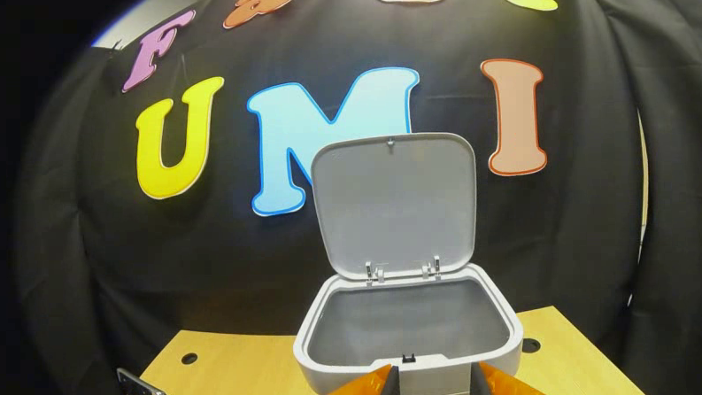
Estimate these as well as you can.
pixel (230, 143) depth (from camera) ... 56 cm.
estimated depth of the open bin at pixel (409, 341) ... 35 cm.
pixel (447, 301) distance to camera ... 34 cm.
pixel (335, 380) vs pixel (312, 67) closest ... Pixel (335, 380).
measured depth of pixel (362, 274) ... 36 cm.
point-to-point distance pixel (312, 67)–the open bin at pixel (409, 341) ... 59 cm.
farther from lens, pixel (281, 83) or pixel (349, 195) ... Pixel (281, 83).
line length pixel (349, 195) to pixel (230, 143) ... 37 cm.
